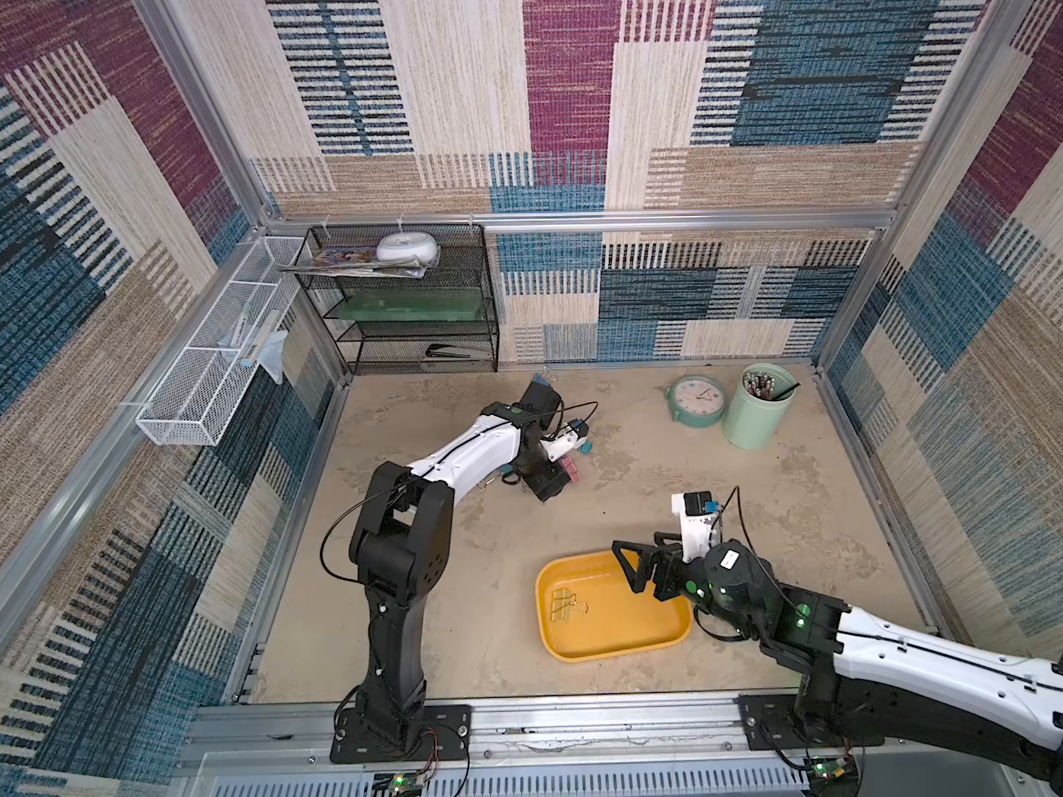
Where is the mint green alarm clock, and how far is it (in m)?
(692, 401), 1.125 m
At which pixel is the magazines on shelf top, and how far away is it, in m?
(356, 260), 0.933 m
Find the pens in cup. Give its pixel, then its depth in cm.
(763, 386), 95.1 cm
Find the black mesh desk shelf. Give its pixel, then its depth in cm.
(416, 299), 109.3 cm
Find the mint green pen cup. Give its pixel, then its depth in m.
(753, 423), 1.033 m
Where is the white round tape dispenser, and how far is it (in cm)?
(400, 248), 91.0 cm
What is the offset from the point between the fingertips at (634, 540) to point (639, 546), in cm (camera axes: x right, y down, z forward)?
-0.6, -1.5, -8.8
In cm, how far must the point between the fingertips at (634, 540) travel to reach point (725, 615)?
17.8
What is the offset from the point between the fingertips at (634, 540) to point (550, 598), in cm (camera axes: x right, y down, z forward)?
-13.0, 12.7, 11.2
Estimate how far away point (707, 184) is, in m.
0.926
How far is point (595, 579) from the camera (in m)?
0.893
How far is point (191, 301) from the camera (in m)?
0.778
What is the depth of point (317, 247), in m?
0.956
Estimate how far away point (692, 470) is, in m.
1.045
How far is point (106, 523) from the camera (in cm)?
62.6
